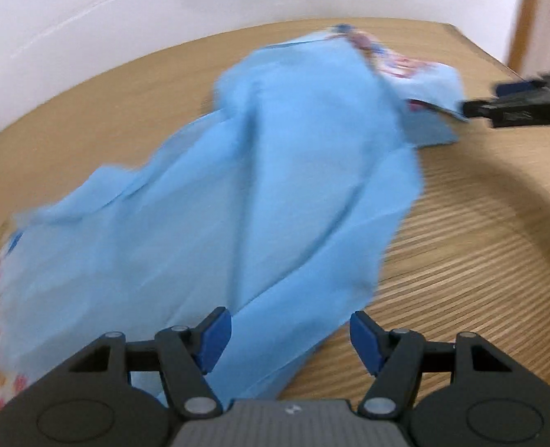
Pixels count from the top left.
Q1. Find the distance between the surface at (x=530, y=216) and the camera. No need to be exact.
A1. 210 mm

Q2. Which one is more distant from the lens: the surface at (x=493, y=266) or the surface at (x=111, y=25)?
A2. the surface at (x=111, y=25)

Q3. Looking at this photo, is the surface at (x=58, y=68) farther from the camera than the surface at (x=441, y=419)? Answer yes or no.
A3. yes

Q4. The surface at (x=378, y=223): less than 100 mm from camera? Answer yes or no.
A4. no

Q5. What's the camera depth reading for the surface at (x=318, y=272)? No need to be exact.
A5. 200 mm

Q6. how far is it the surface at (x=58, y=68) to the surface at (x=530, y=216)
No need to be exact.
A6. 855 mm

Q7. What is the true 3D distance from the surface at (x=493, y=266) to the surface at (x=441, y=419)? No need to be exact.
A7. 195 mm

